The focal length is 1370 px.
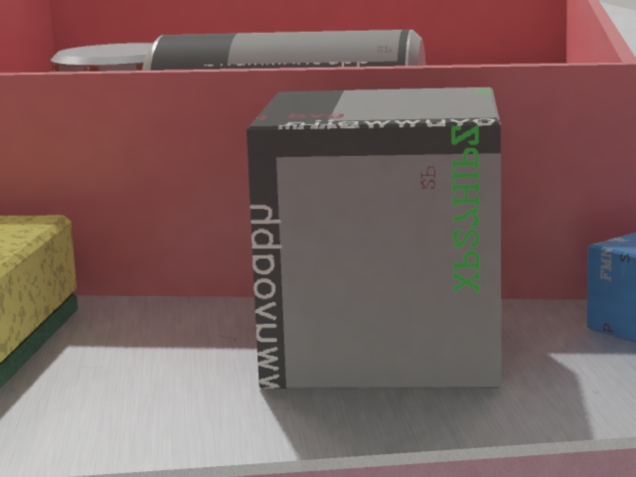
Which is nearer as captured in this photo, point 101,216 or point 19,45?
point 101,216

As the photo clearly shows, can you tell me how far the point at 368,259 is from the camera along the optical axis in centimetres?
35.7

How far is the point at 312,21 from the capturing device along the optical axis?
1.027 m

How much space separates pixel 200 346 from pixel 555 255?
4.62 inches

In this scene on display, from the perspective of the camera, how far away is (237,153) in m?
0.444

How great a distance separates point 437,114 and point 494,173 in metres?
0.024

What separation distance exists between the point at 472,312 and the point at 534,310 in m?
0.076

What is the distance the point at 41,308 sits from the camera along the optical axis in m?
0.409

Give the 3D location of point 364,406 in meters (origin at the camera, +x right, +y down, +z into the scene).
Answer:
(0.012, 0.043, 0.354)

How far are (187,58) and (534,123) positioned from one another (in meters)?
0.219

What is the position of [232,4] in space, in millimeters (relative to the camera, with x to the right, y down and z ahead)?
(-65, -176, 1032)

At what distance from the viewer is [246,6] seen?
103.1 centimetres

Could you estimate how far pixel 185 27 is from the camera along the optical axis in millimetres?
1042

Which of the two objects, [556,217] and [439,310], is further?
[556,217]

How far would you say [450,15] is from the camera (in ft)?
3.316

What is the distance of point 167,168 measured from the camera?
44.8 centimetres

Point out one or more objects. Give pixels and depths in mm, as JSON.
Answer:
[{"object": "box", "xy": [377, 238], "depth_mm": 356}]
